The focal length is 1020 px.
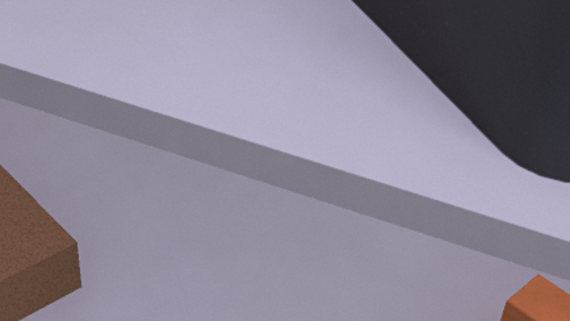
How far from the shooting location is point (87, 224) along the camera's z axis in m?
0.529

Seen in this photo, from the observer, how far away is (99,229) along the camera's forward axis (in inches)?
20.75

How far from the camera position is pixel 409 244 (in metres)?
0.534

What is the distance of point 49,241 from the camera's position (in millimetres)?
474

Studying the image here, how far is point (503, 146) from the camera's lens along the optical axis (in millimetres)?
266

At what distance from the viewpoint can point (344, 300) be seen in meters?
0.501

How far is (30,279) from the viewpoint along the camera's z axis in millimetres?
468

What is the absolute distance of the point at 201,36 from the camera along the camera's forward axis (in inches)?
11.77

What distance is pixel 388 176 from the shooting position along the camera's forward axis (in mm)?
257
